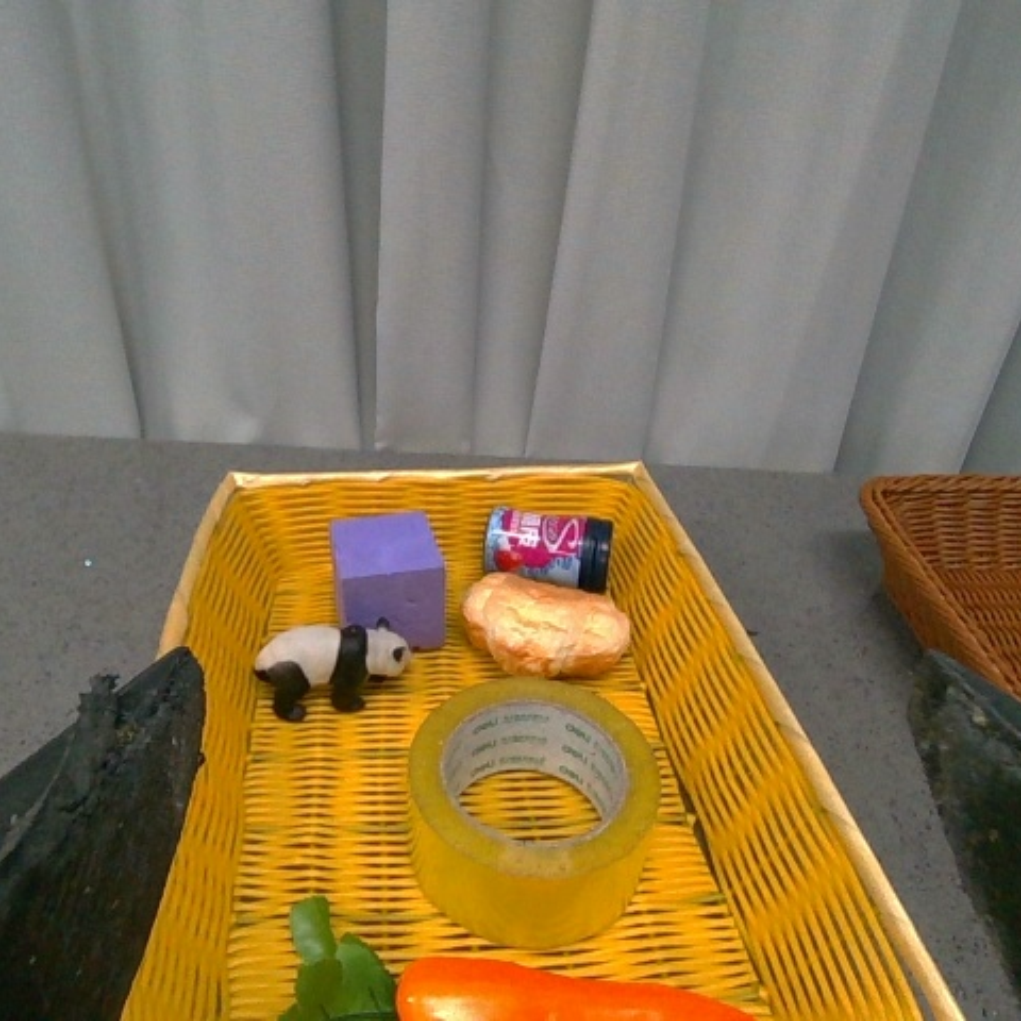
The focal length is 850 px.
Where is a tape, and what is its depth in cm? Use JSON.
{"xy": [537, 894], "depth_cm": 32.9}
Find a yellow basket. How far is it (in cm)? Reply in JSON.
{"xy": [766, 909], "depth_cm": 35.4}
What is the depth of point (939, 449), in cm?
71.9
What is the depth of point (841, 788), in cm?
43.5
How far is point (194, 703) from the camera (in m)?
0.10
